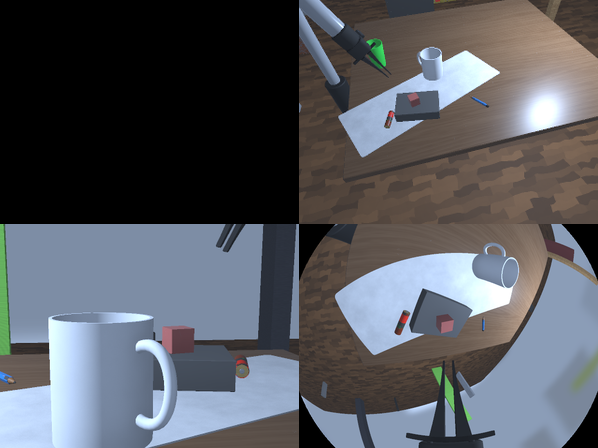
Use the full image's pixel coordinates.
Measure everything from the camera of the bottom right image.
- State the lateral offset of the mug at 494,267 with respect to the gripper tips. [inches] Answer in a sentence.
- The lateral shift required before the jaws line up with the mug at 494,267 is 4.5 in to the right.
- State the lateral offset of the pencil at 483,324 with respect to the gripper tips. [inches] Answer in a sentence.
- The lateral shift required before the jaws line up with the pencil at 483,324 is 6.6 in to the right.
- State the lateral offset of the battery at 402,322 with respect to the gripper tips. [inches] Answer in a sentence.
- The lateral shift required before the jaws line up with the battery at 402,322 is 4.7 in to the left.
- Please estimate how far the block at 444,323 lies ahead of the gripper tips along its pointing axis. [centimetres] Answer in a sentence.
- In the pointing direction, the distance still to close between the jaws and the block at 444,323 is 11.6 cm.
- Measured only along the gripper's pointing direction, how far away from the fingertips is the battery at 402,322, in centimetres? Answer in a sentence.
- The approach-axis offset between the TCP and the battery at 402,322 is 12.1 cm.
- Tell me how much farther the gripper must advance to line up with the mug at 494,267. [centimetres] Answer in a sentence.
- In the gripper's forward direction, the gap from the tips to the mug at 494,267 measures 13.8 cm.
